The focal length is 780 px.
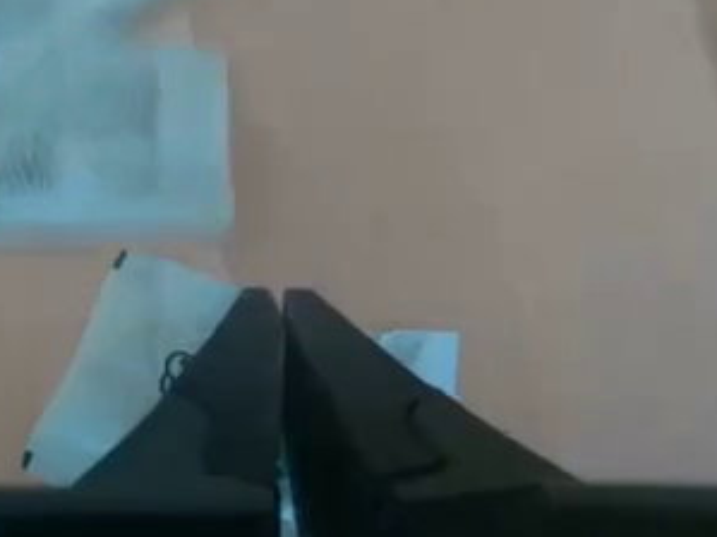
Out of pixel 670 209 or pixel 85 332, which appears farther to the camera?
pixel 670 209

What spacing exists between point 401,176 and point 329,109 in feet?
0.056

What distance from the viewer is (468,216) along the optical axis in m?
0.137

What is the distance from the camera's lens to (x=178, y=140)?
0.417ft

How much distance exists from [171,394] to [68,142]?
69 millimetres

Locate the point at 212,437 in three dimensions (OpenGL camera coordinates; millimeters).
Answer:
(-12, -14, -63)

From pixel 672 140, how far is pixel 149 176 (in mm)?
92

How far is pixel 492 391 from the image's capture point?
13.3 cm

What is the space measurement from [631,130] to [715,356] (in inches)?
1.58

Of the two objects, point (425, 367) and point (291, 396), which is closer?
point (291, 396)

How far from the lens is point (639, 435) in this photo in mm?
138

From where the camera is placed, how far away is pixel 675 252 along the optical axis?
14.5cm

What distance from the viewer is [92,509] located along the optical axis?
1.27 inches

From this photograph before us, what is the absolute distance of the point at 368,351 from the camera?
8.7cm

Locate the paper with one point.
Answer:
(113, 358)

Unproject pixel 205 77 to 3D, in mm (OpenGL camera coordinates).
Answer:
(-27, 33, -130)

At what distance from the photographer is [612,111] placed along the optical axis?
0.481ft

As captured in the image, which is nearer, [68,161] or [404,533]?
[404,533]
